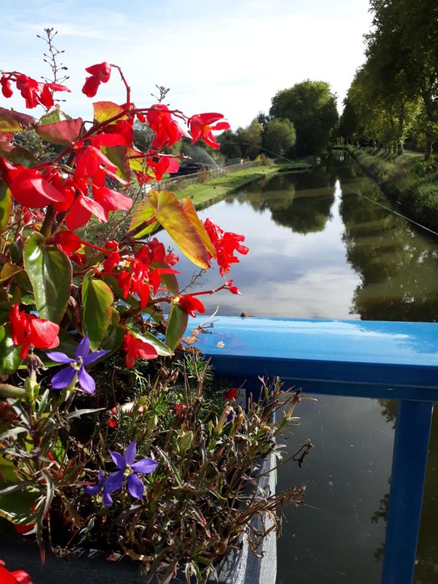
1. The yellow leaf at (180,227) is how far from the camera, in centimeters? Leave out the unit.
69.8
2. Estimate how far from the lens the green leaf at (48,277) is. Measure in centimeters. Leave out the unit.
69.2
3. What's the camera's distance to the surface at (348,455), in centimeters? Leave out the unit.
76.2
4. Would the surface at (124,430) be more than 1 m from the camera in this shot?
No.
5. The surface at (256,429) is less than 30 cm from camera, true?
No.
